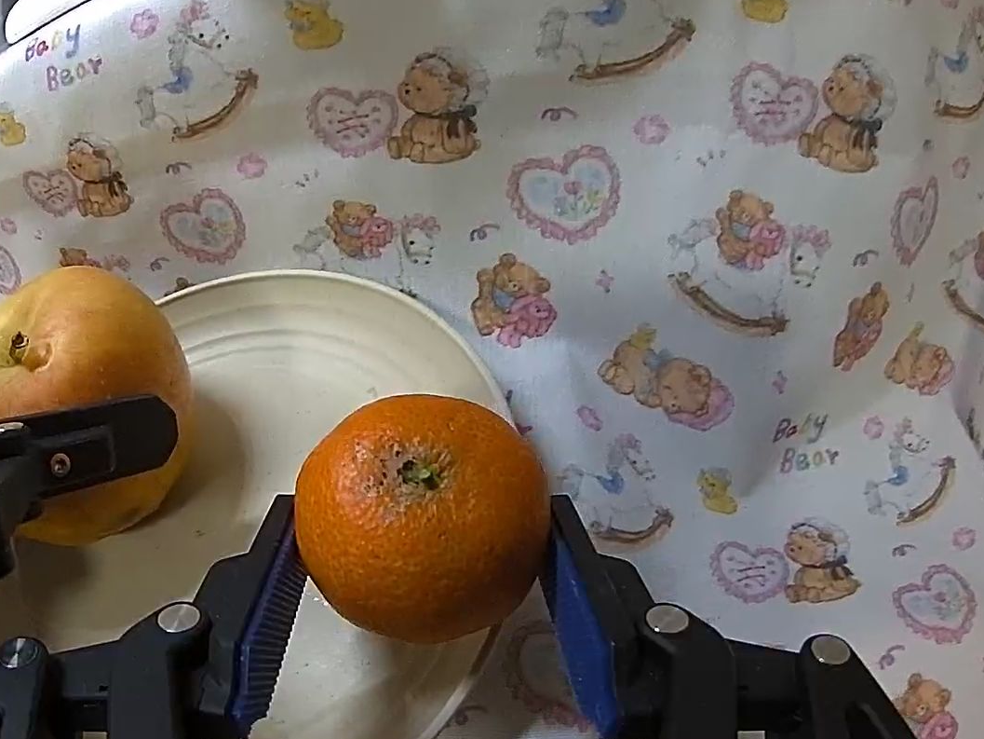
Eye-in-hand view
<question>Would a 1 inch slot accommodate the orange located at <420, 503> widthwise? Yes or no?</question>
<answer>No</answer>
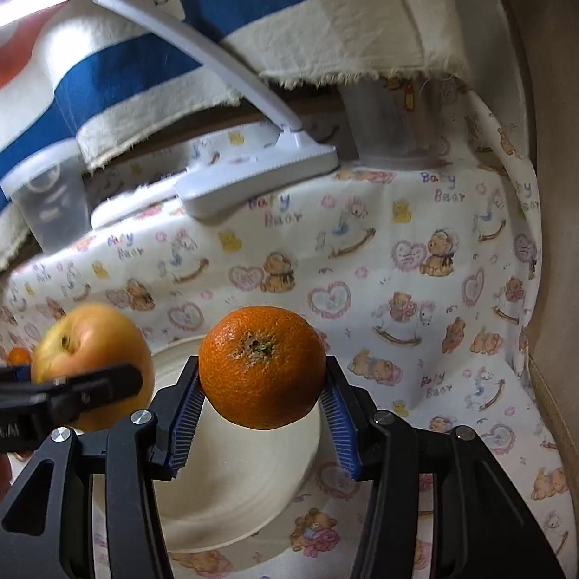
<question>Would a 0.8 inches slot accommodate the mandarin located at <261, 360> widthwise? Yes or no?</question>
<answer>No</answer>
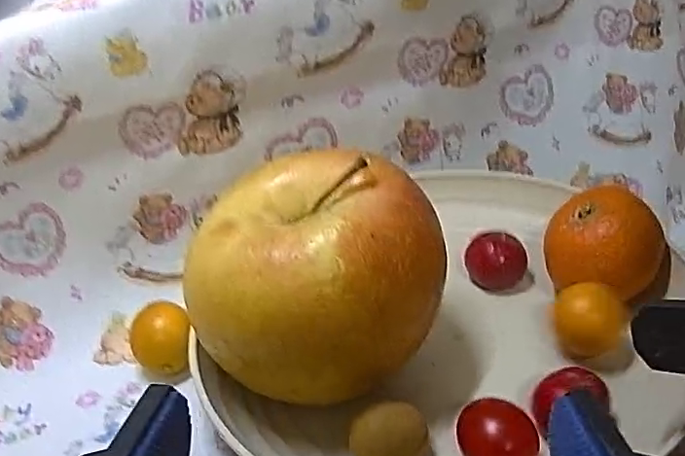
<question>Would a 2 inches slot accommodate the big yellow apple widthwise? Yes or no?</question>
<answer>No</answer>
